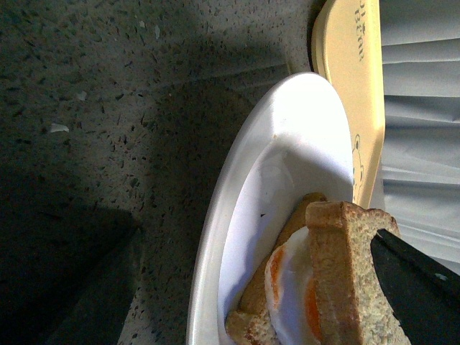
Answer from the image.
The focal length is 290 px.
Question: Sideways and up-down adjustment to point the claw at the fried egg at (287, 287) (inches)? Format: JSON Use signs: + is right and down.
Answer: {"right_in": 0.9, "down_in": 2.2}

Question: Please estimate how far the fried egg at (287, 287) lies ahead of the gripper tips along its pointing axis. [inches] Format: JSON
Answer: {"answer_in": 0.9}

